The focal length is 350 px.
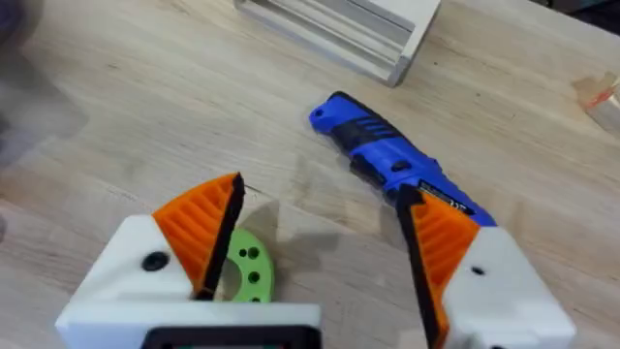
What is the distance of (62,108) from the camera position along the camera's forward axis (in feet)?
1.06

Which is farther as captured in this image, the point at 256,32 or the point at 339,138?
the point at 256,32

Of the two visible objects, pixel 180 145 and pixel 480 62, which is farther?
pixel 480 62

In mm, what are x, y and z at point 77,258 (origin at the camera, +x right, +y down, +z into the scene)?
(-196, 74, 293)

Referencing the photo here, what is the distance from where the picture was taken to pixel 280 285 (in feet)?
0.98

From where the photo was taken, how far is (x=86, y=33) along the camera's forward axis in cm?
34.4

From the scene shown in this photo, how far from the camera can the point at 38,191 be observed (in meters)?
0.30

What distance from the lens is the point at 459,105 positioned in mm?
356

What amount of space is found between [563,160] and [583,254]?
0.297ft

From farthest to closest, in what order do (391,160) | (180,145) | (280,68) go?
(280,68), (180,145), (391,160)

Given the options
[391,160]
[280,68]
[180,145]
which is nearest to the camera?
[391,160]

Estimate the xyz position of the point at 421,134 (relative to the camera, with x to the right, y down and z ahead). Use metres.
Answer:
(0.105, -0.034, 0.345)

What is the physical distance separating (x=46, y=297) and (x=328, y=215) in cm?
23.8

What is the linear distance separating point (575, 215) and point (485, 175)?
9.2cm

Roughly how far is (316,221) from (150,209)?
0.474ft

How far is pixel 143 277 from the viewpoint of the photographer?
0.12 meters

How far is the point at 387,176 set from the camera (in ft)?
0.97

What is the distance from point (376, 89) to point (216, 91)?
156 millimetres

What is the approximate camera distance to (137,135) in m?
0.32

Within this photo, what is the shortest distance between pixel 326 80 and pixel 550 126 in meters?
0.23

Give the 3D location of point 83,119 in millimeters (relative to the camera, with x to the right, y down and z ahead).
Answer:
(-210, -45, 323)

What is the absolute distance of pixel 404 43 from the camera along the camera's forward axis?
33.0cm
